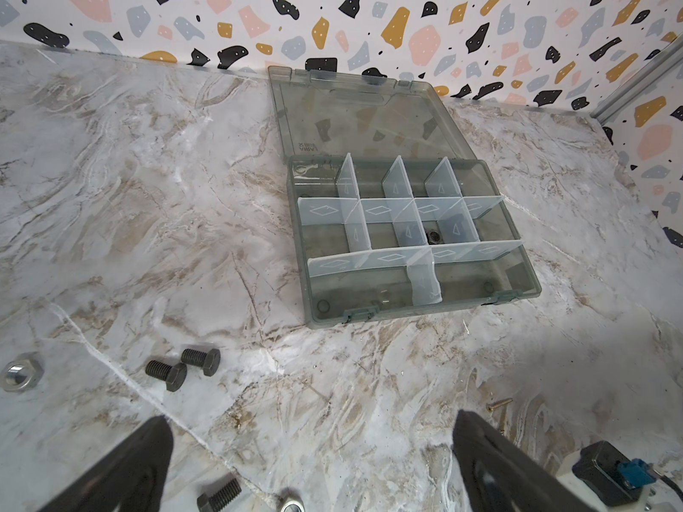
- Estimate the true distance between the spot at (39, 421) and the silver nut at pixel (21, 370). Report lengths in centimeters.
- 4.6 centimeters.
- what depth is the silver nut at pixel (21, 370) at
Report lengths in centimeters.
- 22.4 centimeters.
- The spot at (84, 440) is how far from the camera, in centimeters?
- 22.3 centimeters.
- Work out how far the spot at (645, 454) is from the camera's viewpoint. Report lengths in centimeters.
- 38.7 centimeters.
